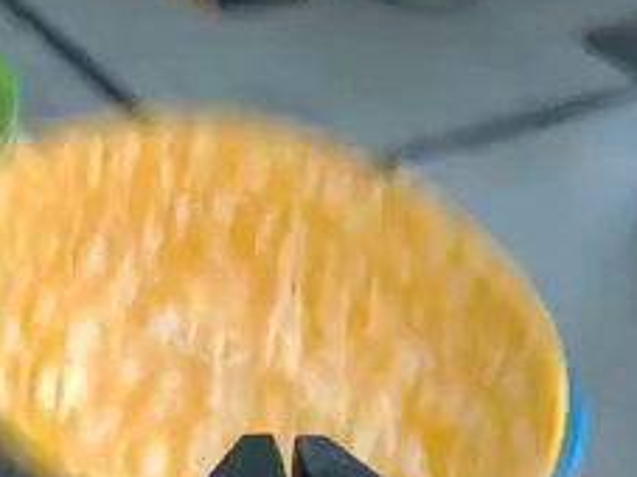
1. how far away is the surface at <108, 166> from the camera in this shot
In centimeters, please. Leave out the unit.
16.2
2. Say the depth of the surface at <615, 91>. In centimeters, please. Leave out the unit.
315.8
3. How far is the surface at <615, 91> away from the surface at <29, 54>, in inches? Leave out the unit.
73.7
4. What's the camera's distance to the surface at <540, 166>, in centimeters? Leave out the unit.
263.8
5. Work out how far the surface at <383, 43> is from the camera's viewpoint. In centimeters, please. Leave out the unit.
303.3
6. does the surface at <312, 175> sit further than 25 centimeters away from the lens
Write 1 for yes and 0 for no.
0
